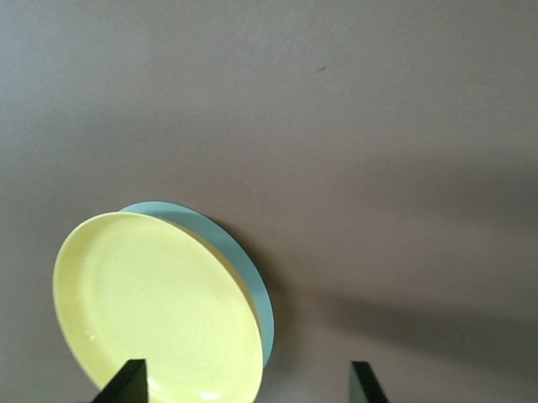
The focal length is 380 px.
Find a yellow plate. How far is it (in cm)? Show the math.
Pixel: (143, 289)
Edge pixels: (61, 246), (256, 391)
Size in the image = sqrt((256 - 61)^2 + (391 - 246)^2) = 243 px
Physical size: about 18.0 cm
Depth = focal length * physical size / size in the image = 380 * 18.0 / 243 = 28.1 cm
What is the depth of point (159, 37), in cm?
24.3
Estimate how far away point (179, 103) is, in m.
0.253
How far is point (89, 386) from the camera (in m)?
0.389
